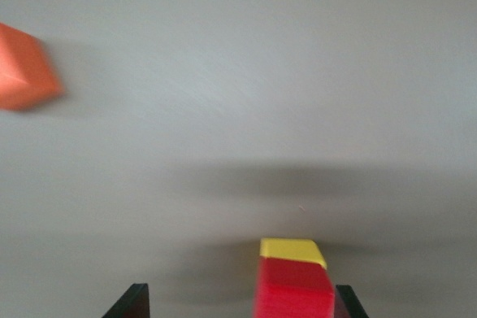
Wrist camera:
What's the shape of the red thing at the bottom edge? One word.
Cube

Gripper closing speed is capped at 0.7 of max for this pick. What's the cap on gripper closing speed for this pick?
0.7 of max

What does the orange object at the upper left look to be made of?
It looks like smooth plastic or painted wood.

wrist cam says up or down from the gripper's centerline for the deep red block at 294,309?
down

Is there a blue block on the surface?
No, there's no blue block in view.

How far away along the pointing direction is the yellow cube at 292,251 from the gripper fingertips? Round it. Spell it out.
four inches

